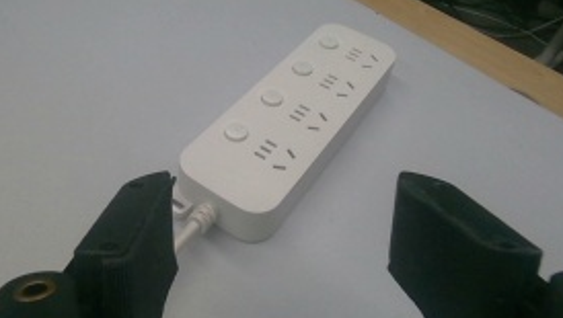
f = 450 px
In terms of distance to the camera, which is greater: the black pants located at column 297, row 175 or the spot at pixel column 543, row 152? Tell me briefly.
I don't see any black pants in this image.
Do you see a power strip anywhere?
yes
